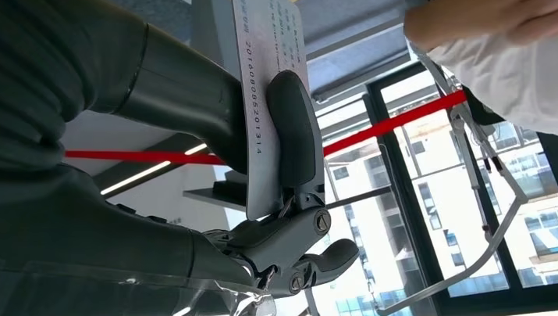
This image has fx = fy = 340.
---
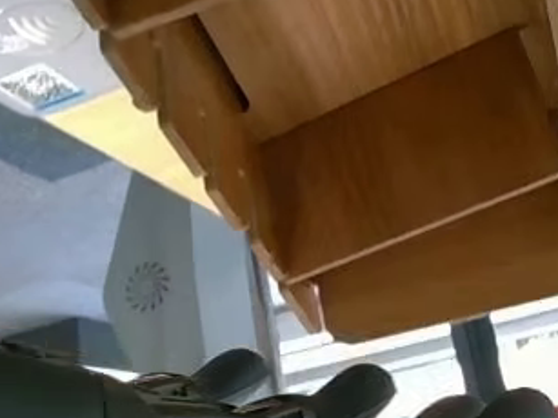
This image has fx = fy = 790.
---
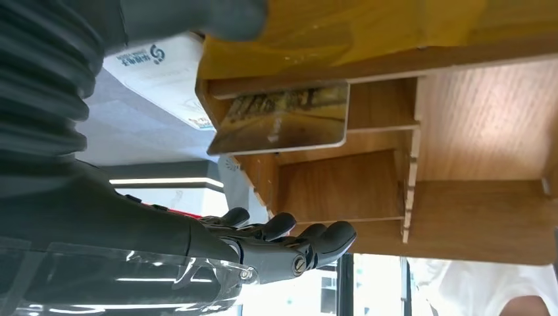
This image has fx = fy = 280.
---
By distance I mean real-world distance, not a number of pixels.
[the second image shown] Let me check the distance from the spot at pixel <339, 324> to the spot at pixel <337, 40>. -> around 0.10 m
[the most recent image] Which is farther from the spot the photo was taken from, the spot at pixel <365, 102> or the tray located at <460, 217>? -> the tray located at <460, 217>
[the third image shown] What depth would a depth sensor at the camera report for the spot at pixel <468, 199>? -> around 0.22 m
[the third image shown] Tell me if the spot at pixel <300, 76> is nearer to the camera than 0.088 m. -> no
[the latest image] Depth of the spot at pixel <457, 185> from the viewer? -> around 0.23 m
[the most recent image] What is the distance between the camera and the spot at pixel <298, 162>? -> around 0.25 m
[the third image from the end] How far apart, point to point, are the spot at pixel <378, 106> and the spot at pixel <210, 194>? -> around 2.49 m
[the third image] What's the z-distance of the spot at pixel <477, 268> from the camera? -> around 0.76 m
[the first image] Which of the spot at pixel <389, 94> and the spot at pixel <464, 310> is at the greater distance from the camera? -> the spot at pixel <389, 94>
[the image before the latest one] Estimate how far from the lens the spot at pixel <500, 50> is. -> around 0.24 m
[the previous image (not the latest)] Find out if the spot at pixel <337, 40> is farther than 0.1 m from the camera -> yes
